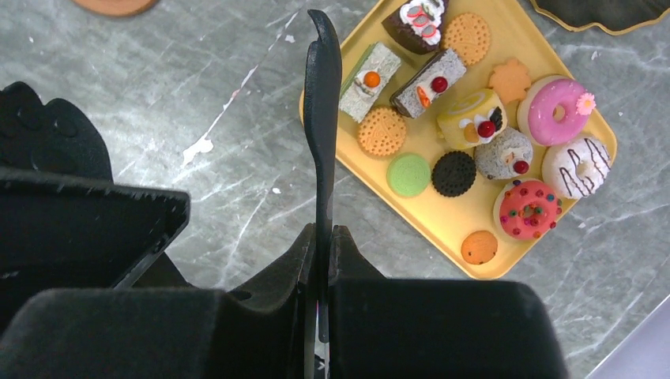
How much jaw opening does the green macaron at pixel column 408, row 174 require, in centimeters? About 4.6 centimeters
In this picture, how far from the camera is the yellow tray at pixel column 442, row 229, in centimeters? About 38.1 centimeters
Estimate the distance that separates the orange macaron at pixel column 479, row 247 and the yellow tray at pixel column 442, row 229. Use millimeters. About 51 millimeters
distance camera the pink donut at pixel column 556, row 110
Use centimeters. About 34.4 centimeters
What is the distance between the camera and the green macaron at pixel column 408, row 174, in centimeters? About 35.0 centimeters
